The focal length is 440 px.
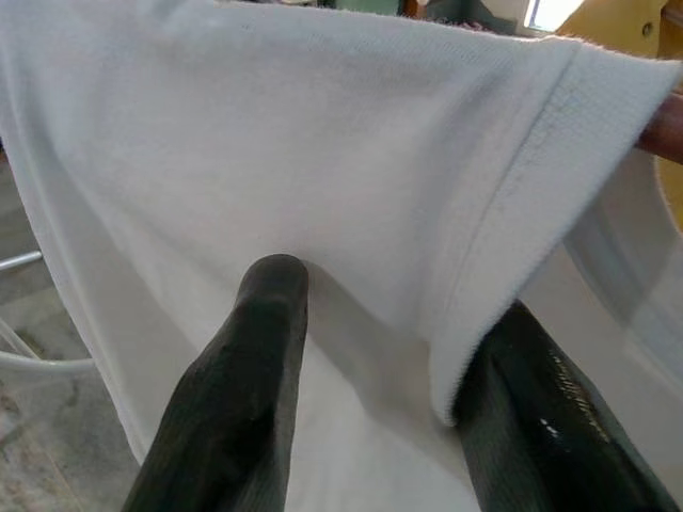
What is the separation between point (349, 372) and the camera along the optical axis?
111 millimetres

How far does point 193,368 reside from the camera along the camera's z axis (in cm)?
6.3

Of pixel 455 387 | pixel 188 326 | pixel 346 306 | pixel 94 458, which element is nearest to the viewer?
pixel 455 387

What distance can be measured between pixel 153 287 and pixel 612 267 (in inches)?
4.77

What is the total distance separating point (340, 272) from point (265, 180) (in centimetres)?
2.6

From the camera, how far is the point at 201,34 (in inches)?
3.49

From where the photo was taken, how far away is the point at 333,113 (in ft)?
0.27

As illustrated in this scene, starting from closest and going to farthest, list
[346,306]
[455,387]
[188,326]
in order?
[455,387], [346,306], [188,326]

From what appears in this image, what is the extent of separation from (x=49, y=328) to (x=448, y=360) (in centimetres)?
117.7

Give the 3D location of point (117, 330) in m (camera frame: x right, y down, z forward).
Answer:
(-0.074, 0.024, 0.141)

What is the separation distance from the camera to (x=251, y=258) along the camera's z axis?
106 mm

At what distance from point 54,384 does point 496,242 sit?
3.575 feet

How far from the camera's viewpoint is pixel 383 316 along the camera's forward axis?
3.78 inches

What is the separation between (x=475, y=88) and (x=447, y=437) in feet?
0.24

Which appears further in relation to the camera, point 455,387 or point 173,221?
point 173,221

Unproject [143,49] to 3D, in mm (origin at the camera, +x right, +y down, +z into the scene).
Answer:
(-46, -47, 98)

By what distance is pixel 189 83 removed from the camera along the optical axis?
9.5 centimetres

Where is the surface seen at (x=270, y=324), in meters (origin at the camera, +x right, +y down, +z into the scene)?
(-0.012, 0.011, 0.069)

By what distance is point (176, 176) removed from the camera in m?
0.11

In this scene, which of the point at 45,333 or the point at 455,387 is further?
the point at 45,333

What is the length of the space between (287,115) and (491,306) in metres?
0.05

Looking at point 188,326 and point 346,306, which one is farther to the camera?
point 188,326

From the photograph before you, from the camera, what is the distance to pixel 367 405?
112 mm
